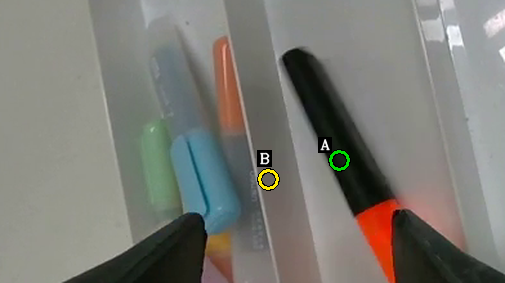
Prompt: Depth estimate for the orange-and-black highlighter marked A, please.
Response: 0.211 m.

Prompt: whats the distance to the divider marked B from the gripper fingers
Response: 0.068 m.

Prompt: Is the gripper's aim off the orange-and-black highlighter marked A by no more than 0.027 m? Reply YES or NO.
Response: NO.

